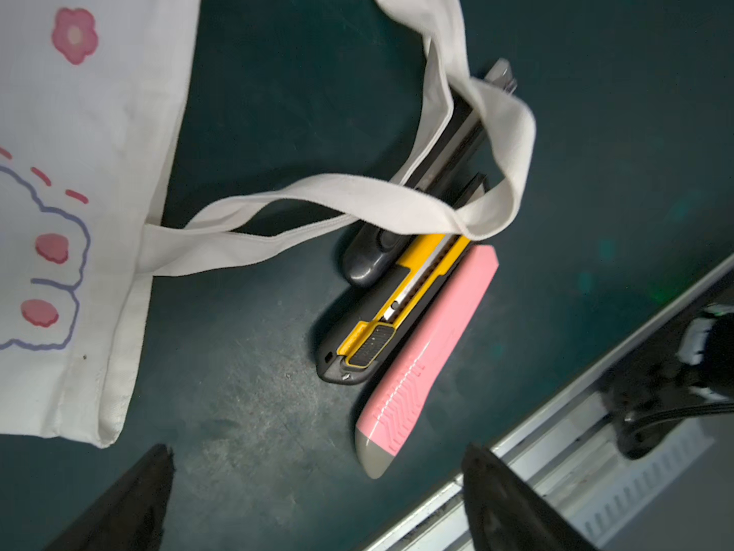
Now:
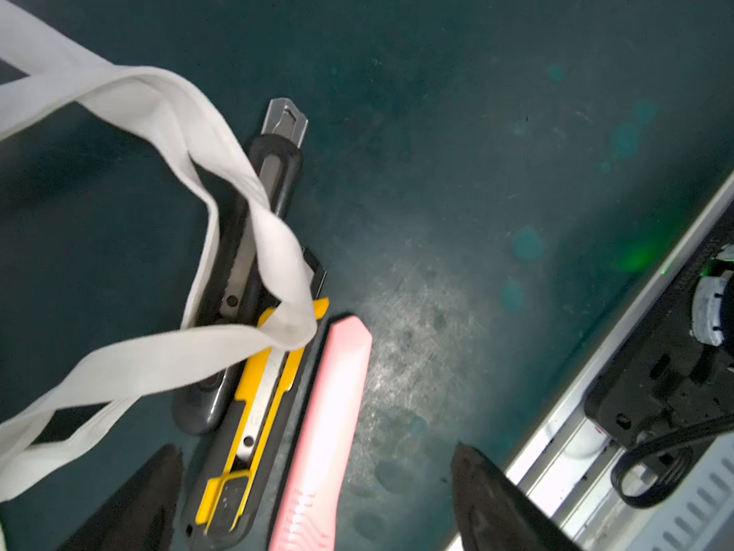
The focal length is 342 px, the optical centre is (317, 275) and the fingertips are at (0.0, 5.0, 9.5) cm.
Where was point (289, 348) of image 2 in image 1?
[468, 237]
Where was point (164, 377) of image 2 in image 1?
[381, 215]
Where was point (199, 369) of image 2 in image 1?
[402, 223]
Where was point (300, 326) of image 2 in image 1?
[492, 220]
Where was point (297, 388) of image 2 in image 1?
[440, 279]
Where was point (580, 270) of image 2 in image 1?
[627, 284]
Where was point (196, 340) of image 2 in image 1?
[410, 198]
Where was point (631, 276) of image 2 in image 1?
[652, 303]
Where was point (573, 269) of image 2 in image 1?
[624, 281]
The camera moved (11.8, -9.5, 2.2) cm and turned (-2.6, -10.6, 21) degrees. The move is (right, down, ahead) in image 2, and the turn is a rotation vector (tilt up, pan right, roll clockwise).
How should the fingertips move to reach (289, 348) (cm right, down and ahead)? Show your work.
Same point in image 1: (468, 237)
Lens distortion: small
Corrected for the turn = (468, 237) rotated by (2.6, 10.6, -21) degrees = (521, 147)
Disparity in x = 521 - 289 = 232 px
Pixels from centre = 521 - 317 = 204 px
Depth = (focal length * move right - pixels from centre * move ahead) / disparity = (342 * 11.8 - 204 * 2.2) / 232 = (4035.6 - 448.8) / 232 = 3586.8 / 232 = 15.5 cm
Right of the camera ~ -1.3 cm
Down from the camera ~ 3.1 cm
Offset = (right, down, depth) - fingertips = (-1.3, 3.1, 15.5) - (0.0, 5.0, 9.5) = (-1.3, -1.9, 6.0) cm
Would closing now pinch that exact spot? no
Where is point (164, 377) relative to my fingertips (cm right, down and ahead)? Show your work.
Same point in image 1: (381, 215)
Lens distortion: small
Corrected for the turn = (381, 215) rotated by (2.6, 10.6, -21) degrees = (418, 164)
Disparity in x = 418 - 164 = 254 px
Pixels from centre = 418 - 317 = 101 px
Depth = (focal length * move right - pixels from centre * move ahead) / disparity = (342 * 11.8 - 101 * 2.2) / 254 = (4035.6 - 222.2) / 254 = 3813.4 / 254 = 15.0 cm
Right of the camera ~ -6.7 cm
Down from the camera ~ 4.2 cm
Offset = (right, down, depth) - fingertips = (-6.7, 4.2, 15.0) - (0.0, 5.0, 9.5) = (-6.7, -0.8, 5.5) cm
Would closing now pinch that exact spot? no
